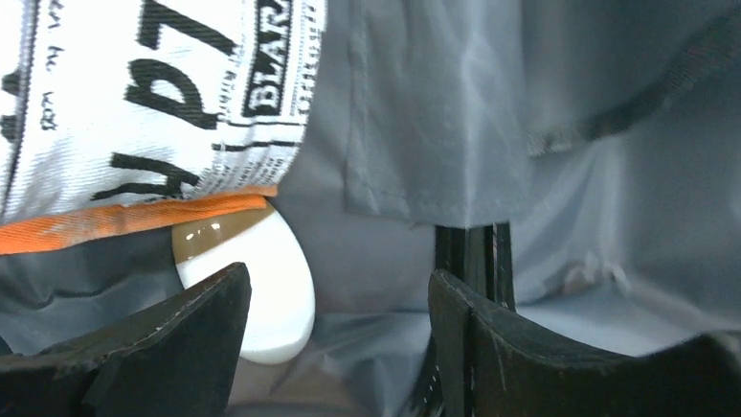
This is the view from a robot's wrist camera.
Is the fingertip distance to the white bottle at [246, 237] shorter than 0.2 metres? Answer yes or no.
Yes
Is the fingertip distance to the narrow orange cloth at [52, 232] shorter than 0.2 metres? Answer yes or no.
Yes
